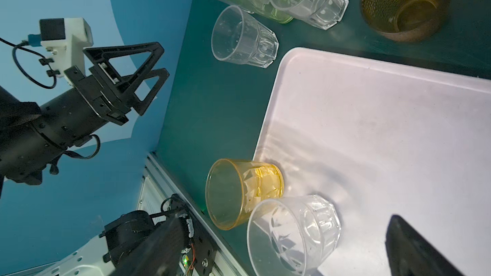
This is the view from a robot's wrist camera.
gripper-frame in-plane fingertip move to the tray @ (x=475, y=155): right 18.3 cm, down 4.7 cm
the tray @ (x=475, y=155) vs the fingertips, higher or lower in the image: higher
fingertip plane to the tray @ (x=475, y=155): 10.9 cm
